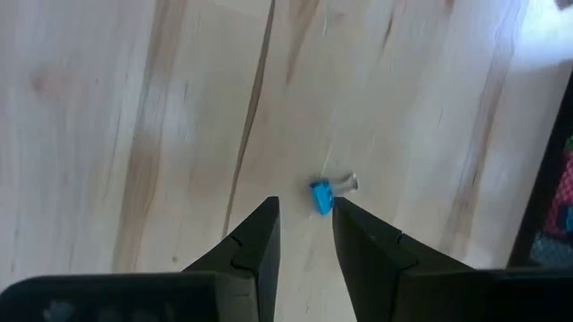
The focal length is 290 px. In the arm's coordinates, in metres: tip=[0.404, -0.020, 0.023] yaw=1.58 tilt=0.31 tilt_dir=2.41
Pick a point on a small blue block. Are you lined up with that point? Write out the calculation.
Small blue block: at (323, 196)
Going straight down, the gripper lands at: (295, 190)
Error right in the picture: about 0.013 m
Error up in the picture: about -0.002 m
Picture right, in the arm's axes = (cos(yaw), sin(yaw)) = (cos(1.58), sin(1.58)) = (-0.009, 1.000)
Picture up, in the arm's axes = (-sin(yaw), cos(yaw)) = (-1.000, -0.009)
Move = error right * picture right + error up * picture up = 0.013 * (-0.009, 1.000) + (-0.002) * (-1.000, -0.009) = (0.002, 0.013) m
Target = tip + move = (0.404, -0.020) + (0.002, 0.013) = (0.406, -0.007) m
Distance to move = sqrt(0.002^2 + 0.013^2) = 0.013 m
Lined up (within 0.02 m)? 0.013 < 0.02, so yes
